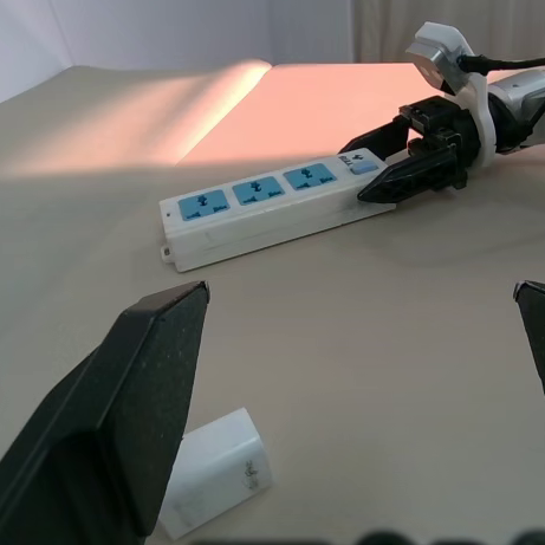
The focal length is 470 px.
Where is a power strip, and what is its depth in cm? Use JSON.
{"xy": [215, 225], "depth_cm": 34.4}
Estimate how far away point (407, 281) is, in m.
0.323
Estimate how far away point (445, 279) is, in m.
0.320
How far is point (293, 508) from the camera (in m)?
0.210
